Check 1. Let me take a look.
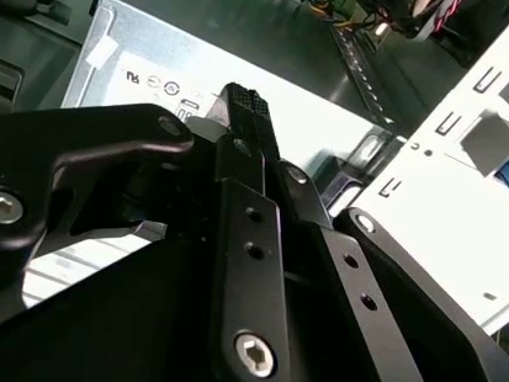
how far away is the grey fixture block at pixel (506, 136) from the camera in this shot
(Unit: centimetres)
Its depth is about 38.1cm.

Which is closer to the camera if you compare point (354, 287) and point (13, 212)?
Pretty sure it's point (13, 212).

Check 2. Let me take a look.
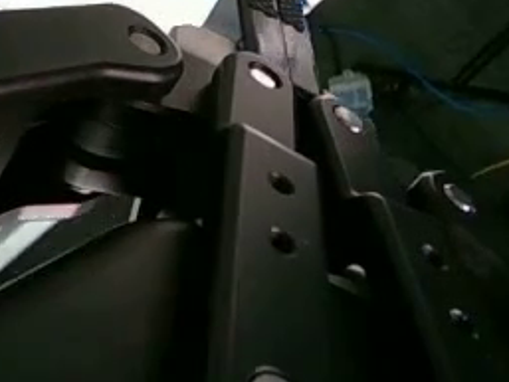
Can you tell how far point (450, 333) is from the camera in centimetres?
8.6cm, roughly.

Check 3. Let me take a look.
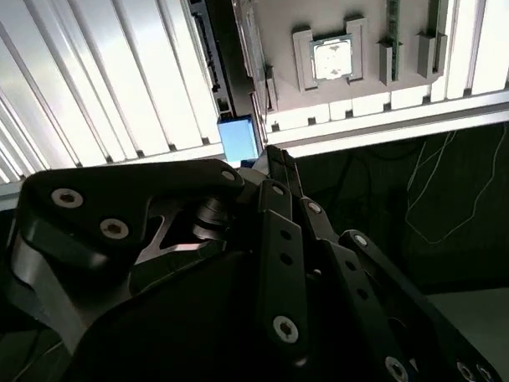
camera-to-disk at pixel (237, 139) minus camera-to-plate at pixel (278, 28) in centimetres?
My estimate is -10.1cm.

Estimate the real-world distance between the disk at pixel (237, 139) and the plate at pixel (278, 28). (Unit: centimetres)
Looks like 15.8cm.

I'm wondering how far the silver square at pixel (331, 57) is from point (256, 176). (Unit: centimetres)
21.0cm or so.

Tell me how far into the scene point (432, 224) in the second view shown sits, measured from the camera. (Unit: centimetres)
Maybe 10.6cm.

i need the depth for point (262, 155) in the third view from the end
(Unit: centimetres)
12.5cm from the camera.

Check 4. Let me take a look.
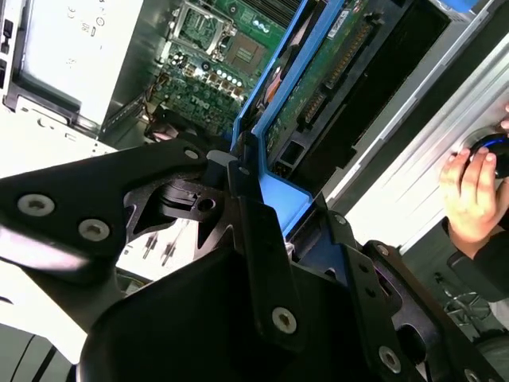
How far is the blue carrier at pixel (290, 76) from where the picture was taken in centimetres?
Maybe 15.5cm.

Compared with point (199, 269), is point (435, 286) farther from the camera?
Yes.

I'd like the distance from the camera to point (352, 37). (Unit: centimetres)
Close to 11.9cm.

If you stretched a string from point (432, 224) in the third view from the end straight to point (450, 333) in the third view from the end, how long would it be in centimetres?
About 2.2cm apart.

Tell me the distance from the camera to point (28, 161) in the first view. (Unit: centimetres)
8.0cm from the camera.

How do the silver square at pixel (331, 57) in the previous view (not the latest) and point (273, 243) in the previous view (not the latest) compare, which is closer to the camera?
Point (273, 243) in the previous view (not the latest), by the look of it.

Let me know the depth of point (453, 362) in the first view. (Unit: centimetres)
9.7cm from the camera.

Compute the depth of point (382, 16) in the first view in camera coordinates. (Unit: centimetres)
Roughly 23.0cm.

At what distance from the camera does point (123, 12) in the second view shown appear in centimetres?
It's roughly 11.5cm from the lens.

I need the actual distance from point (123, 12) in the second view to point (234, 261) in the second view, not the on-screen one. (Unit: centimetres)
Around 5.2cm, point to point.

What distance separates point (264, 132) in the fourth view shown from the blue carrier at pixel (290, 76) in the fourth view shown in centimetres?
approx 3.0cm

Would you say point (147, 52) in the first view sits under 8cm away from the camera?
No.

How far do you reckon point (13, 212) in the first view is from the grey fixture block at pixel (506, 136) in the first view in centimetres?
They're about 38.6cm apart.

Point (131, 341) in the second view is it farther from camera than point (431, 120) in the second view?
No.

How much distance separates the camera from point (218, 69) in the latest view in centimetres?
Somewhere near 40.4cm.

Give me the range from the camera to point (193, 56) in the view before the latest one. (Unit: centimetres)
It's 32.3cm away.

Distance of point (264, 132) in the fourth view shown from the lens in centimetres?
Somewhere near 16.4cm.

